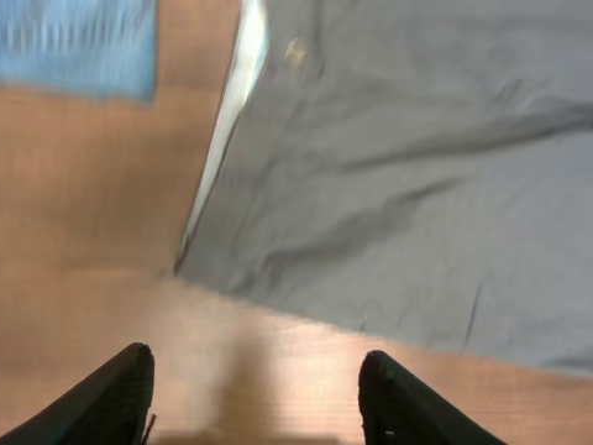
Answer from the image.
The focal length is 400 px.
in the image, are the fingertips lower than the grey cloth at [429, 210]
Yes.
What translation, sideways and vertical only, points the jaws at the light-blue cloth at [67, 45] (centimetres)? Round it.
15 cm to the left, then 6 cm up.
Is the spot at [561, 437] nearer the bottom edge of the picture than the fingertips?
Yes.
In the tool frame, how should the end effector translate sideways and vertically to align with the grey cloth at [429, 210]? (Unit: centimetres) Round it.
16 cm to the right, then 8 cm down.
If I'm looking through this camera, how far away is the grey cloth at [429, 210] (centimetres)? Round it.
About 37 cm.
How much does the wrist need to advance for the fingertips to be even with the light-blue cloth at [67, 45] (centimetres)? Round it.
About 26 cm.
